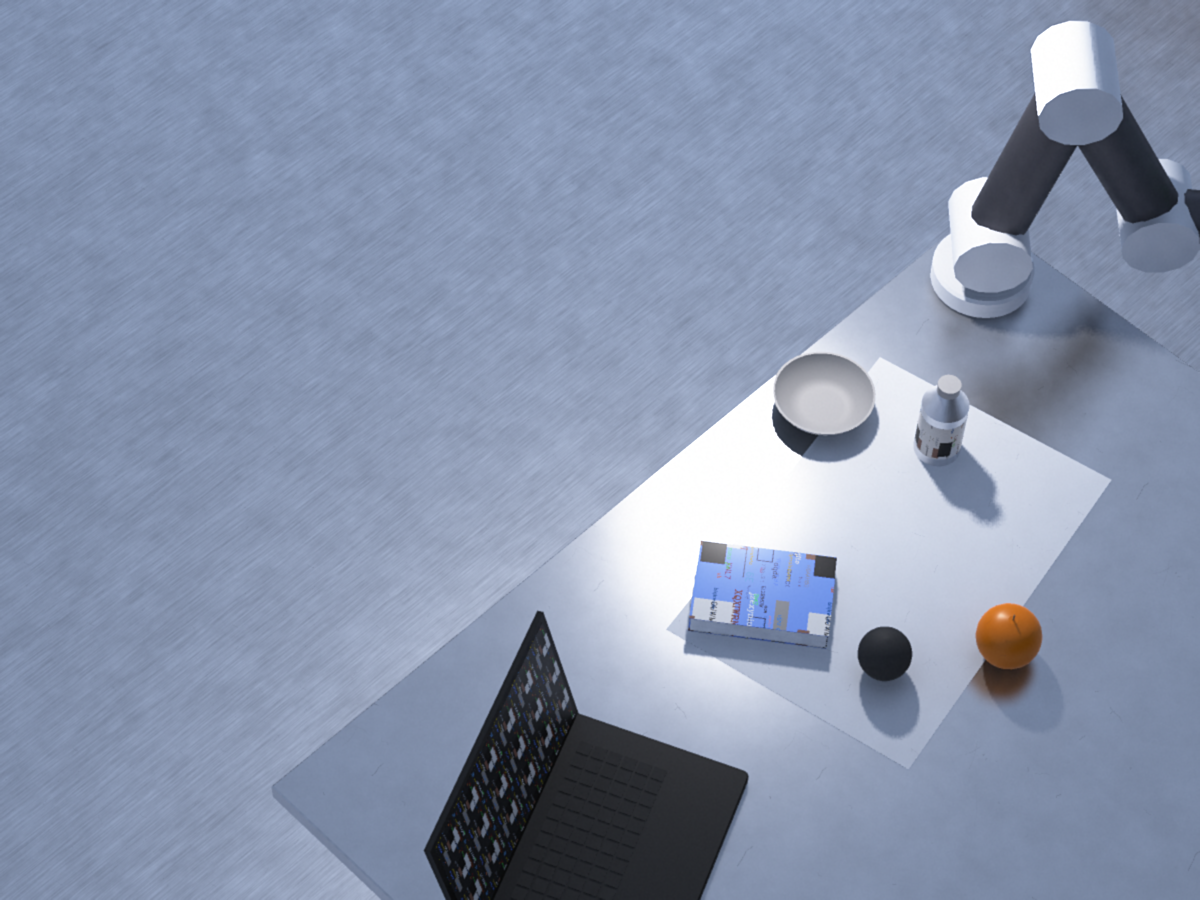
**depth from camera for the bowl at (824, 393)
No need to be exact.**
12 ft

**Calculate the distance from the ball at (884, 653) to the spot at (230, 523). No need to be exact.**
4 ft

**How far is the ball at (884, 653) from me, looking through this camera? No need to be exact.**
11 ft

**Less than 7 ft from the camera: is that where the book at (763, 594) is? (yes/no)**
No

**please estimate depth for the bottle at (941, 422)
No need to be exact.**
12 ft

**Which lies at a shorter distance from the camera: the spot at (760, 647) or the spot at (1091, 261)?**
The spot at (760, 647)

